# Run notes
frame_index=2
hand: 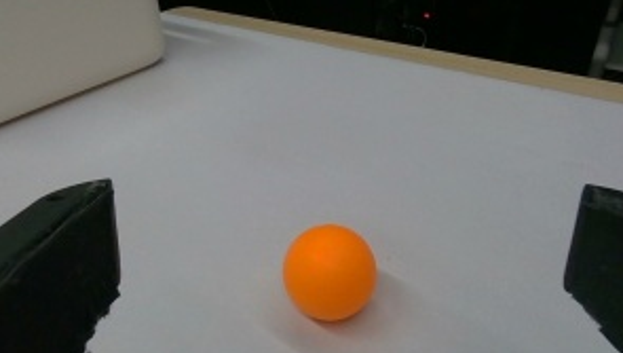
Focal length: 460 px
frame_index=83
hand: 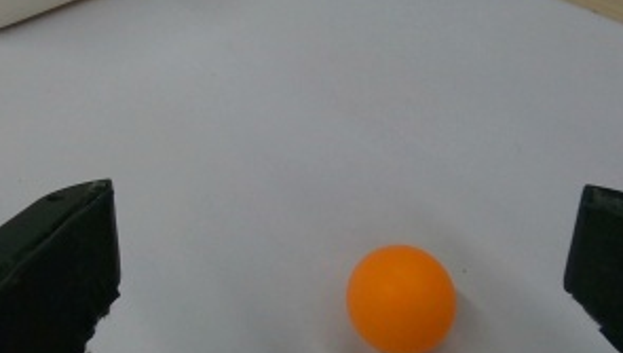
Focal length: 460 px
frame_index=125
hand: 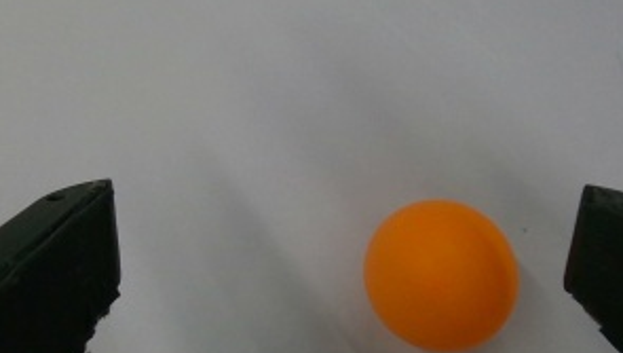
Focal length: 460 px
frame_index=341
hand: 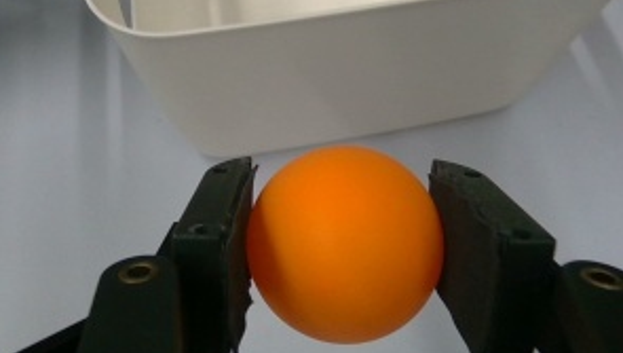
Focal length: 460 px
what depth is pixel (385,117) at 28.6 centimetres
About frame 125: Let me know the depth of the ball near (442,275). 11.6 centimetres
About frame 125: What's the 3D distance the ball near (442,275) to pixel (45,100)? 16.3 centimetres
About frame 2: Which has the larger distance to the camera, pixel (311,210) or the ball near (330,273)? pixel (311,210)
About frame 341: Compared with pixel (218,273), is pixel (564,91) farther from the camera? yes
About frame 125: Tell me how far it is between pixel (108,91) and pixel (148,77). 1.7 centimetres
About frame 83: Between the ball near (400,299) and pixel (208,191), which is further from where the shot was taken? pixel (208,191)
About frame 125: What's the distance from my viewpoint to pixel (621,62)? 18.5 centimetres
